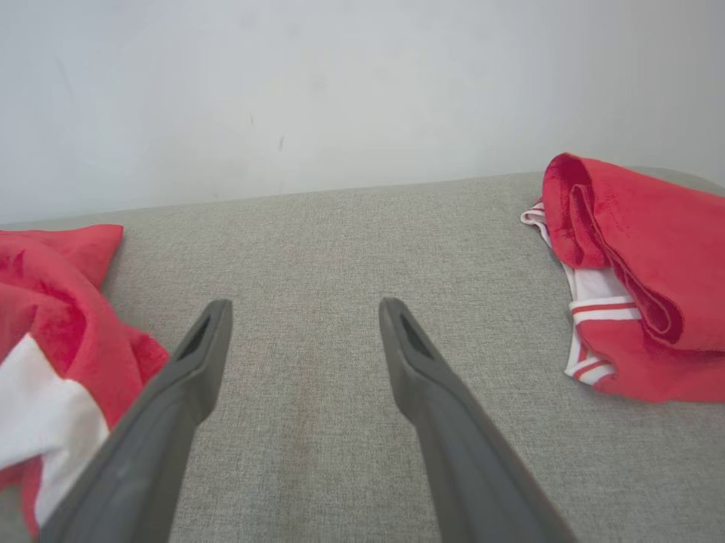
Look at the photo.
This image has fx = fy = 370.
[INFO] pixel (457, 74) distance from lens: 43cm
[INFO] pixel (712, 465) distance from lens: 15cm
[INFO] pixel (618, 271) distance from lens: 21cm
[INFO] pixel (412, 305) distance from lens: 22cm
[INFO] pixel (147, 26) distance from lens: 39cm
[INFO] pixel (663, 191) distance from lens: 24cm
